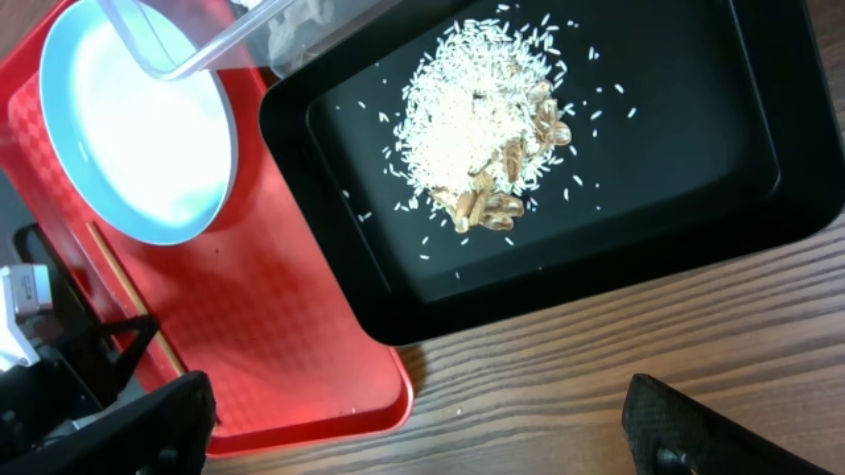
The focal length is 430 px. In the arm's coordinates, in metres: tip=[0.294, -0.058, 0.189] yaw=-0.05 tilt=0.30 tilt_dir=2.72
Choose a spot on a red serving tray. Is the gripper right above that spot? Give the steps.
Red serving tray: pixel (239, 289)
Spot straight below the gripper: (505, 199)
Error right in the picture ≈ -0.223 m
Error up in the picture ≈ -0.097 m
Picture right, in the arm's axes = (cos(yaw), sin(yaw)) = (cos(-0.05), sin(-0.05)) = (0.999, -0.050)
Picture up, in the arm's axes = (-sin(yaw), cos(yaw)) = (0.050, 0.999)
Move = error right × picture right + error up × picture up = -0.223 × (0.999, -0.050) + (-0.097) × (0.050, 0.999) = (-0.228, -0.086) m
Target = tip + move = (0.294, -0.058) + (-0.228, -0.086) = (0.066, -0.144) m
Length of the move = √((-0.228)² + (-0.086)²) = 0.244 m
Lined up (within 0.02 m)? 0.244 ≥ 0.02, so no
